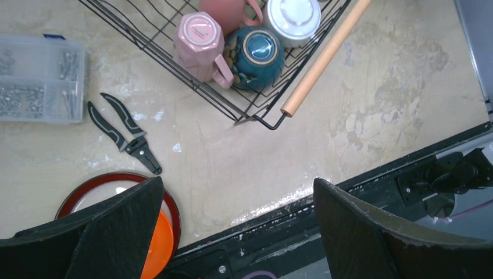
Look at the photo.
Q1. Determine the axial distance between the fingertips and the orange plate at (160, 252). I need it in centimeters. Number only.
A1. 6.6

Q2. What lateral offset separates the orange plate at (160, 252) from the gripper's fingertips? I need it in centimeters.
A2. 15.1 to the left

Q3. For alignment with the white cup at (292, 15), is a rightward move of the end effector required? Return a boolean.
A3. true

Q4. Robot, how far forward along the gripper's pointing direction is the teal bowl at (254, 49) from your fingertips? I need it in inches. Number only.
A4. 12.3

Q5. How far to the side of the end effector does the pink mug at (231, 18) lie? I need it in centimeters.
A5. 2.3 to the left

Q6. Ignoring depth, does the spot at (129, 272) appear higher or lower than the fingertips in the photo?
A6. lower

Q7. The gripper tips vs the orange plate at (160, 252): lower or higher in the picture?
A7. higher

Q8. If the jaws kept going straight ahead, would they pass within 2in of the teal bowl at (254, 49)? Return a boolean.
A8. false

